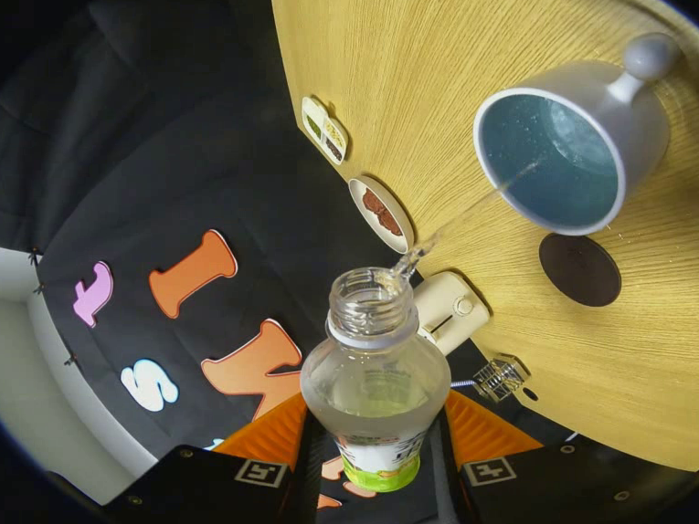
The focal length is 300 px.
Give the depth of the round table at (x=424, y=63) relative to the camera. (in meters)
~0.245 m
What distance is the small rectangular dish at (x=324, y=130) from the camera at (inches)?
~21.9 in
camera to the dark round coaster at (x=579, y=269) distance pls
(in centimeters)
~26.2 cm
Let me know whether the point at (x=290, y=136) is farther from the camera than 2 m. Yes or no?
no
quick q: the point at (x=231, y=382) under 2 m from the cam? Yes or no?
yes
